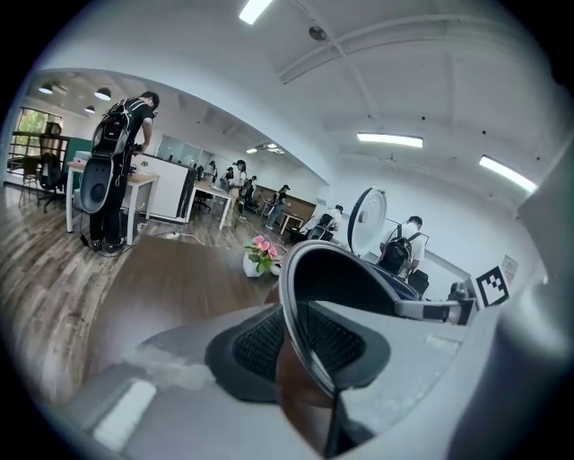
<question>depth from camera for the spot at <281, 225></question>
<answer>Roughly 5.00 m.</answer>
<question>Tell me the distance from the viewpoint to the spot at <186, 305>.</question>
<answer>Roughly 0.24 m.</answer>
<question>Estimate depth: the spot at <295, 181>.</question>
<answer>Roughly 5.24 m.</answer>
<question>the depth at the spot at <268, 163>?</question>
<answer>Roughly 5.45 m.</answer>
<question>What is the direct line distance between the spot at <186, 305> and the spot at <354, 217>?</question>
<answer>Roughly 0.49 m.</answer>
